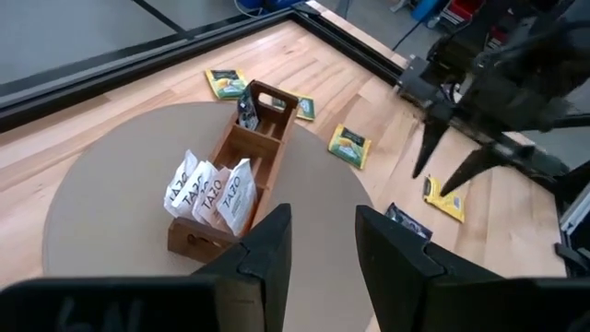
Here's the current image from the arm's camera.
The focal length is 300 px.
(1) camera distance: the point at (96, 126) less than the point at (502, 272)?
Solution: yes
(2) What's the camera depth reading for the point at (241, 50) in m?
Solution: 0.570
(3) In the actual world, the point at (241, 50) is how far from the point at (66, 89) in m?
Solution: 0.302
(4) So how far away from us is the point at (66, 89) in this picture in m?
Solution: 0.360
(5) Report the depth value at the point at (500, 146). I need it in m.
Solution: 0.319
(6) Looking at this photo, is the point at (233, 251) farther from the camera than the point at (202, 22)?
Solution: no
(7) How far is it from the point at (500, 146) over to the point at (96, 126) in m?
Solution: 0.467
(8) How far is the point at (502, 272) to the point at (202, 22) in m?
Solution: 2.312
